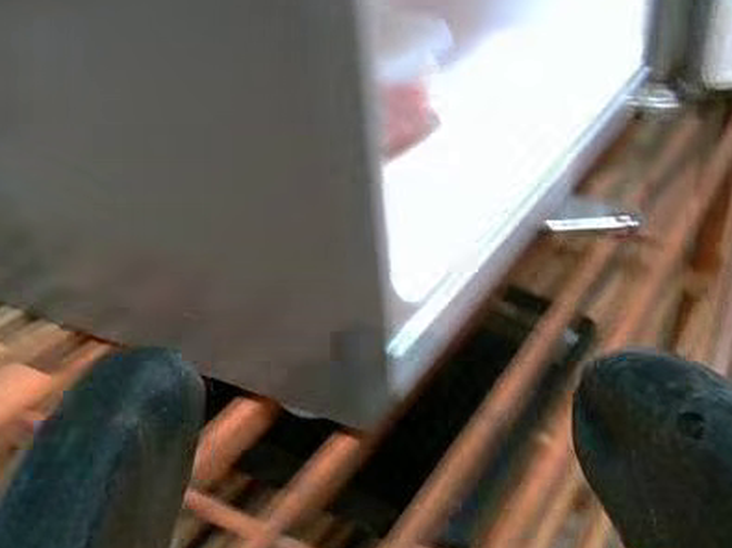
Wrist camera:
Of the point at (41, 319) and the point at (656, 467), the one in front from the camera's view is the point at (656, 467).
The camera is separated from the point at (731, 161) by 24.4 in.
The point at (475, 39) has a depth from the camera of 21.5 in.
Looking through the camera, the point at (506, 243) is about 15.5 in away.
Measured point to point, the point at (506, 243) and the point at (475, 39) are 8.4 in apart.
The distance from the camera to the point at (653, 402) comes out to 3.3 in.
